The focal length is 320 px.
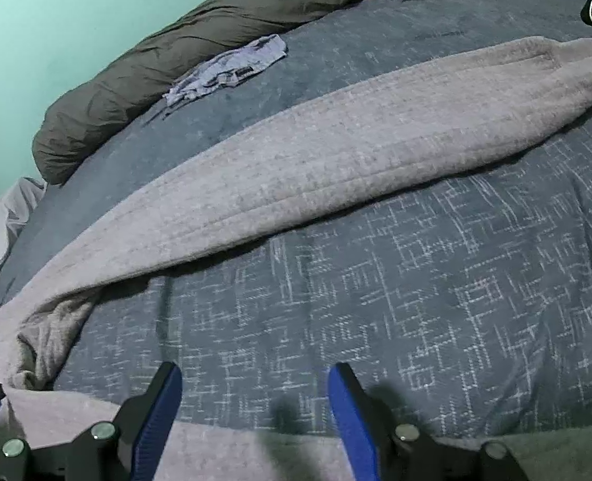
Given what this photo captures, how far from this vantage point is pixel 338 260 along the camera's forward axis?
19.1 centimetres

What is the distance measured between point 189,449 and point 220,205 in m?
0.171

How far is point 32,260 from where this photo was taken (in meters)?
0.577

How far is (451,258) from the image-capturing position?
15.5 centimetres

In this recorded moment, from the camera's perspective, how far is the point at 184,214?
254mm

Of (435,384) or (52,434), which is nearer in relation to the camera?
(435,384)

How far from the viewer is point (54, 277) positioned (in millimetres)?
326

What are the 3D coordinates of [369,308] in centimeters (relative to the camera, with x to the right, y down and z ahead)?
(4.0, 3.5, 16.5)

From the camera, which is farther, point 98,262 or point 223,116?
point 223,116

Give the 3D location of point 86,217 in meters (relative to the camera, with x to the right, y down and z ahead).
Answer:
(-0.373, -0.054, 0.488)

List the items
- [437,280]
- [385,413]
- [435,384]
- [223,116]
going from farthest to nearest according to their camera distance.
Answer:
[223,116] > [437,280] > [435,384] > [385,413]

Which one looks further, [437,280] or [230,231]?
[230,231]

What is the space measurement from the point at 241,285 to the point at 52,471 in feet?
0.549

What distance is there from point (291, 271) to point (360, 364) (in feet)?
0.238

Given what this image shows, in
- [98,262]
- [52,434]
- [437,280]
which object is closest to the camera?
[437,280]

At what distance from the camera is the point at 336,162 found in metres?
0.216

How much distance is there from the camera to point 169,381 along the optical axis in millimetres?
96

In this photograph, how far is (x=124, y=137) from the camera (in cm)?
73.2

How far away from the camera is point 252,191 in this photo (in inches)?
9.11

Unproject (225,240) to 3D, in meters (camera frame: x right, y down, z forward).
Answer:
(-0.050, -0.001, 0.224)

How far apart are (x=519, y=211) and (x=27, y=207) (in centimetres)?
149.2

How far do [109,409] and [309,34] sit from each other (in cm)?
71.1
